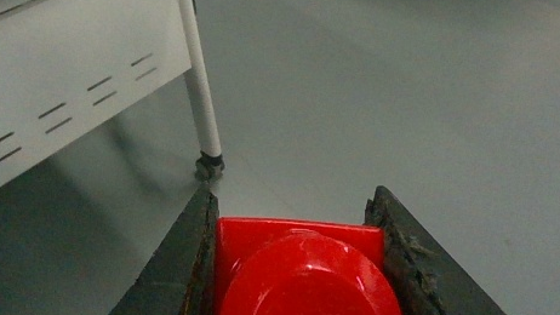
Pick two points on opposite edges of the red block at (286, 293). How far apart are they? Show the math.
Real size ≈ 2.9 cm
Opposite edges: (213, 293), (394, 293)
Size in pixels = 394 − 213 = 181 px
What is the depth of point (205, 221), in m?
0.09
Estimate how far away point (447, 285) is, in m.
0.07
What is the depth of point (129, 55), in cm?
86.6
